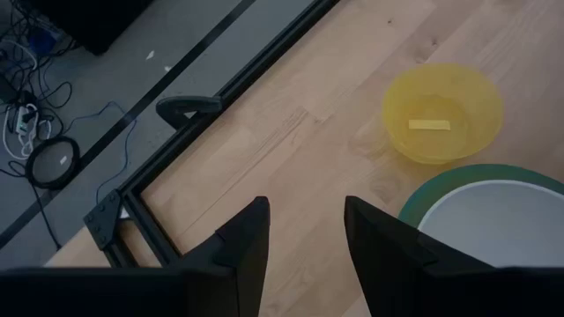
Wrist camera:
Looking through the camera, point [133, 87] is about 1.55 meters away.
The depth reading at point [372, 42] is 0.41 meters.
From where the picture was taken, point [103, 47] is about 1.69 meters away.
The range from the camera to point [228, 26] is 1.53 meters.
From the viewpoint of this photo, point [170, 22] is 1.66 meters away.
